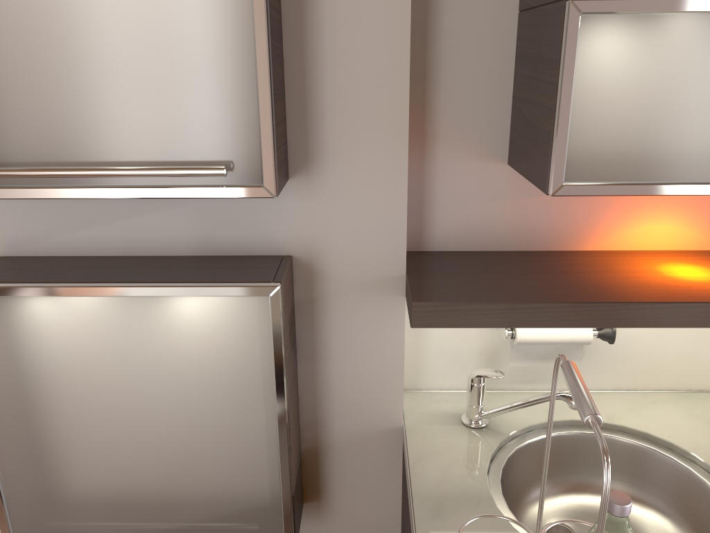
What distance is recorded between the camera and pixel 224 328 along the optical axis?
1.10 m

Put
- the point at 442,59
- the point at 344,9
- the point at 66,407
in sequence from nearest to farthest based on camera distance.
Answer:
the point at 344,9 → the point at 66,407 → the point at 442,59

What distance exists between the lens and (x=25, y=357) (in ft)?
3.68

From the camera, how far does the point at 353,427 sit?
1343mm

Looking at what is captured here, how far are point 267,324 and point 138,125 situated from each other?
40 centimetres

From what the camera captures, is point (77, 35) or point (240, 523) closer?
point (77, 35)

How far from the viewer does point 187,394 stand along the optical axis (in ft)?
3.75

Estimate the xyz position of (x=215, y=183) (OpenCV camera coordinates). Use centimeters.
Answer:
(-23, -14, 101)

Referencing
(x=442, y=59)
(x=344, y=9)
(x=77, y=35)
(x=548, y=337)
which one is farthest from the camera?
(x=548, y=337)

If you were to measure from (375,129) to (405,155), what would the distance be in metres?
0.07

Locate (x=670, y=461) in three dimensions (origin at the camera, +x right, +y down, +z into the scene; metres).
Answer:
(0.64, 0.40, 1.26)

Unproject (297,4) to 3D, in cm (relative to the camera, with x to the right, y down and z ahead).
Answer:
(-10, -45, 107)

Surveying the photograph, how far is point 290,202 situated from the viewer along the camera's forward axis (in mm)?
1182

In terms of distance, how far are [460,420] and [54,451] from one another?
83 cm

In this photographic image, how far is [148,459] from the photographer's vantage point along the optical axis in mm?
1190

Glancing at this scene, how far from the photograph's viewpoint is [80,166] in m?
0.98

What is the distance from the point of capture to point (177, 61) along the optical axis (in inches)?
37.4

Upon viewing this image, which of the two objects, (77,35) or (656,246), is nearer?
(77,35)

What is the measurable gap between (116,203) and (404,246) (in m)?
0.57

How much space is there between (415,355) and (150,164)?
76 cm

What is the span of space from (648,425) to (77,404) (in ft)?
3.86

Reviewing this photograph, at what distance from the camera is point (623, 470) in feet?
4.34

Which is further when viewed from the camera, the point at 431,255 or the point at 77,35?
the point at 431,255
